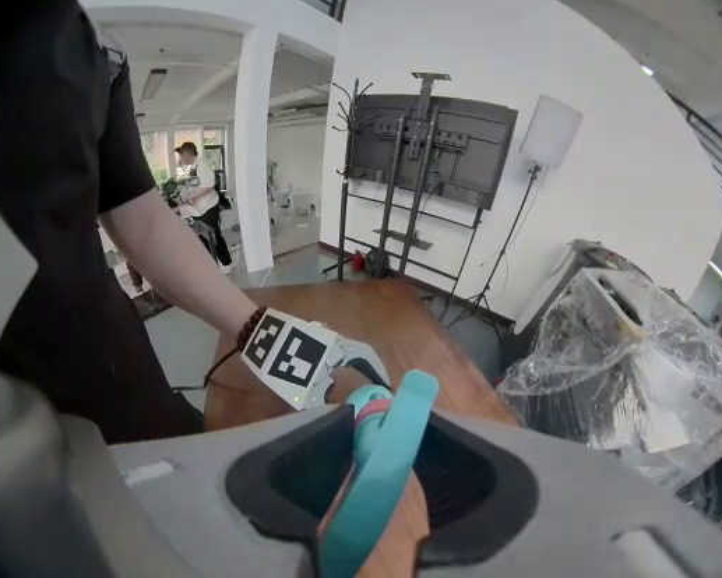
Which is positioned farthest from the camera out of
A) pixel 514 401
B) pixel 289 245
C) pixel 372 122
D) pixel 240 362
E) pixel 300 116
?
pixel 300 116

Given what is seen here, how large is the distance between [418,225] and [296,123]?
3.806m

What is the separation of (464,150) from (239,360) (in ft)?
4.949

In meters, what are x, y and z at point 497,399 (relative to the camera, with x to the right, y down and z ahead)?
(0.293, 0.241, 0.366)

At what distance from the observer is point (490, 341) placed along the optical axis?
1.429 m

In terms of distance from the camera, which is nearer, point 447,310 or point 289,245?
point 447,310

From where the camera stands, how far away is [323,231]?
97.58 inches

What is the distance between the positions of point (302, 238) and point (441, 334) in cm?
276.7

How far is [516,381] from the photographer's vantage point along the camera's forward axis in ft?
1.699

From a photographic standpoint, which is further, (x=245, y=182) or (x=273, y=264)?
(x=273, y=264)

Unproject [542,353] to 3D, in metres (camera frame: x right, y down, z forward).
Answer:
(0.539, 0.192, 0.480)

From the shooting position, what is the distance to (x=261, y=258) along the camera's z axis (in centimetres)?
207.0

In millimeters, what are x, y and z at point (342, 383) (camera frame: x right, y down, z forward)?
(-39, 187, 397)

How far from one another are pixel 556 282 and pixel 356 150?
1629 millimetres

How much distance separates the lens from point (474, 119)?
98.0 cm

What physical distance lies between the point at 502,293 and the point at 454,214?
721mm

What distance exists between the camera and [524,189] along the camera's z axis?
105.3cm

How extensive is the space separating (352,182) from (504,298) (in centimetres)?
158.3

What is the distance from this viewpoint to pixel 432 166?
48.40 inches

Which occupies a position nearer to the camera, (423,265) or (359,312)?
(359,312)

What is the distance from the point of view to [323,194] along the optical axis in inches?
88.53

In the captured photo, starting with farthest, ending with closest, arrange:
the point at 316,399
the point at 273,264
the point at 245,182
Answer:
1. the point at 273,264
2. the point at 245,182
3. the point at 316,399

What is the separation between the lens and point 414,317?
23.07 inches
